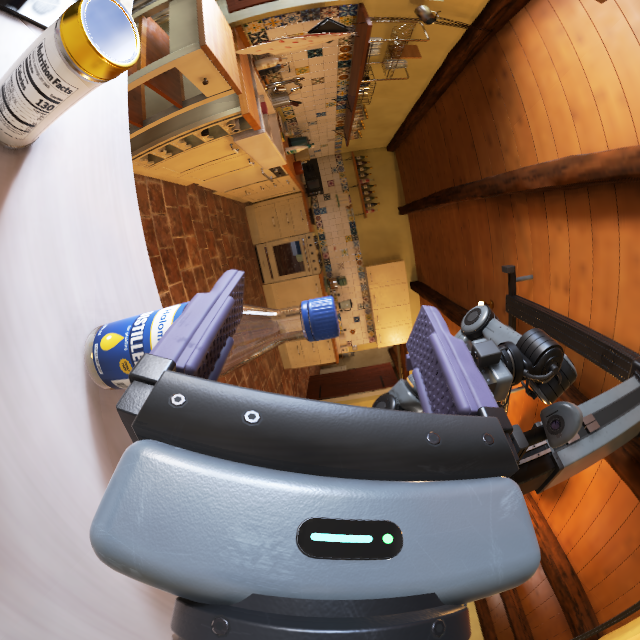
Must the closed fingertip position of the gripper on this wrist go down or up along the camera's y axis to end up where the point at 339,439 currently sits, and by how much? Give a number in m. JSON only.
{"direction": "down", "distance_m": 0.031}

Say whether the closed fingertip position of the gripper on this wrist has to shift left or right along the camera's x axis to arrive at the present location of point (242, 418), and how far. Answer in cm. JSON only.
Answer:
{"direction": "left", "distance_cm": 2.3}

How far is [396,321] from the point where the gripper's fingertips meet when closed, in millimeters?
4590

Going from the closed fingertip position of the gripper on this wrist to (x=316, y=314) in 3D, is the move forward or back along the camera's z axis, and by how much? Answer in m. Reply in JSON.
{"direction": "forward", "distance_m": 0.045}

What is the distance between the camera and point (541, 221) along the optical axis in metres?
1.313

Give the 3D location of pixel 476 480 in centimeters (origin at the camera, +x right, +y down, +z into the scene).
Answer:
(3.7, 3.8, 5.3)

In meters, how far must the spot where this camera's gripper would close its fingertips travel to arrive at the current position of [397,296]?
4.482

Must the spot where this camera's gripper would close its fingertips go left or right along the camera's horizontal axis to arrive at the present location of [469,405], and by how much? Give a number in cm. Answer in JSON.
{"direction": "right", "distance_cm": 4.6}

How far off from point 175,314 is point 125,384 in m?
0.089

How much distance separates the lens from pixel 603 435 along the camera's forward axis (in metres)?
0.438

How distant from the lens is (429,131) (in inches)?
99.42

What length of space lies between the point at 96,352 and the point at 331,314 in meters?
0.209

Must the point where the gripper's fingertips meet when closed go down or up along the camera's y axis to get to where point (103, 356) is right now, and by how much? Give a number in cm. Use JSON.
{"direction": "down", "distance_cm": 3.7}

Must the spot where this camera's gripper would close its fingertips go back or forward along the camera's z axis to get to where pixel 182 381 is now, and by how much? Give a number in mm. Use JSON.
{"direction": "back", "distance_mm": 90}

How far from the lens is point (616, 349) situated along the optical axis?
710 millimetres

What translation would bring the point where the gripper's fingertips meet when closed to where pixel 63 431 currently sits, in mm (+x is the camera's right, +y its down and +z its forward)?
(-223, 100, 7)

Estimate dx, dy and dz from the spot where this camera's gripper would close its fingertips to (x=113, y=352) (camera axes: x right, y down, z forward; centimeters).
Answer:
(-17.9, 3.3, 4.3)

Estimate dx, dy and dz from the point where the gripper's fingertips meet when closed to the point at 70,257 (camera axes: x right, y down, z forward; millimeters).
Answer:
(-247, -55, 45)

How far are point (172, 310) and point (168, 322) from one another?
13 millimetres

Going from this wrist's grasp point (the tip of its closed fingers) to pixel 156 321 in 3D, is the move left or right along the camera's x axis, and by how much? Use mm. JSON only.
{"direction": "left", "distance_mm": 134}
